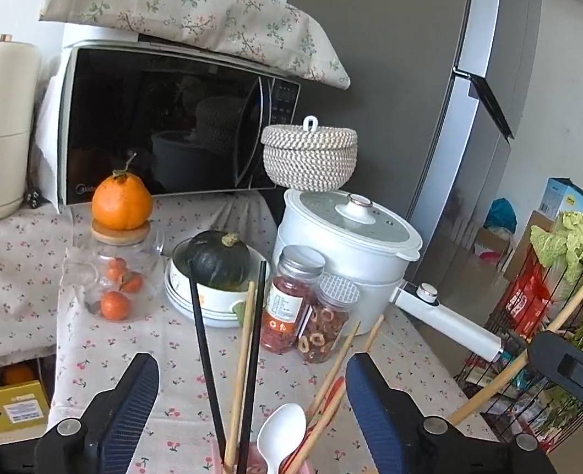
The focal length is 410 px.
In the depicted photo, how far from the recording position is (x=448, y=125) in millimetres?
639

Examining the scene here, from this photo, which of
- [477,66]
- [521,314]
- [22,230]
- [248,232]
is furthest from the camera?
[248,232]

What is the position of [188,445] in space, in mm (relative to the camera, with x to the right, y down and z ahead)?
(-103, 214, 290)

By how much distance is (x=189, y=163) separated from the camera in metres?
0.576

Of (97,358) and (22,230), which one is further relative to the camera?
(22,230)

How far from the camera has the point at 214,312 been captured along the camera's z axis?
44.0 cm

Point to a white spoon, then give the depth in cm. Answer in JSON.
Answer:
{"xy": [278, 444], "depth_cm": 21.3}

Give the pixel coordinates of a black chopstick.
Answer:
(250, 379)

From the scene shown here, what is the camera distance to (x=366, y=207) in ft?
1.736

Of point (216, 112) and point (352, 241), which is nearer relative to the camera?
point (352, 241)

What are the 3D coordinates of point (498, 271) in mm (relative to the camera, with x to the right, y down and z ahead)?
(1652, 227, 2316)

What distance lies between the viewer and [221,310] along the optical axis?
1.450 ft

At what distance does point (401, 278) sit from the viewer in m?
0.517

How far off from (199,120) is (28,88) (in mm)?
302

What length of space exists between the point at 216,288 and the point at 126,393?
393 mm

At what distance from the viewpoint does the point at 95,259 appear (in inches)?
15.23

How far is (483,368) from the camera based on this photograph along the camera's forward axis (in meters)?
0.612

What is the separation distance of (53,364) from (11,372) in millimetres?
94

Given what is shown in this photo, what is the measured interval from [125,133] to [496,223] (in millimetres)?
2713
